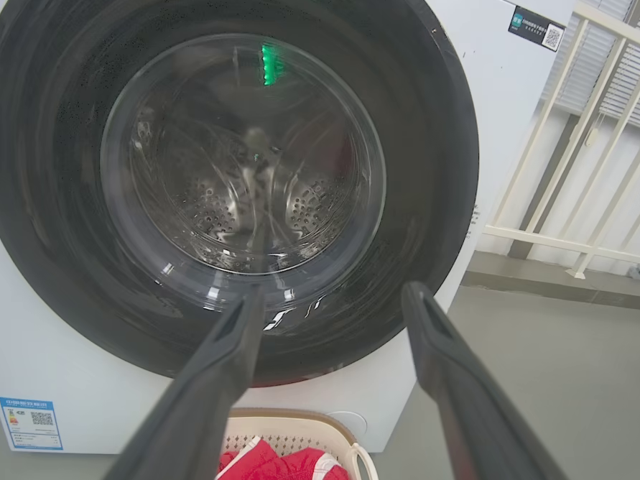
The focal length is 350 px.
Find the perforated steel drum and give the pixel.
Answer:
(210, 208)

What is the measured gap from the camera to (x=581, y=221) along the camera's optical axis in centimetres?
146.2

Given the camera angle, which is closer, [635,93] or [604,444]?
[604,444]

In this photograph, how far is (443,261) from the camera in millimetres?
399

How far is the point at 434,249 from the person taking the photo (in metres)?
0.399

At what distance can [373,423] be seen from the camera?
50.7 centimetres

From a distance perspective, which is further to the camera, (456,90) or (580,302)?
(580,302)

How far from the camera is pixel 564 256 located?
5.057 ft

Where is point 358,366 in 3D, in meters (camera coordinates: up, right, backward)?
(-0.170, 0.053, -0.460)

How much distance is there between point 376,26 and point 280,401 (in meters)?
0.459

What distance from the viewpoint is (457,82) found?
1.064ft

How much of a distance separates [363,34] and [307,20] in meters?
0.050

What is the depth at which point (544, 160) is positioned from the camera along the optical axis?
4.366 ft

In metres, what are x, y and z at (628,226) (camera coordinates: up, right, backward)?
(0.063, 1.392, -1.486)

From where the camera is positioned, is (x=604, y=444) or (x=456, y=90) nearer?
(x=456, y=90)

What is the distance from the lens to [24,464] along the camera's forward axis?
17.75 inches

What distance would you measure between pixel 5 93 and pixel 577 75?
62.12 inches

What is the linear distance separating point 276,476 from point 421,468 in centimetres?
33.4
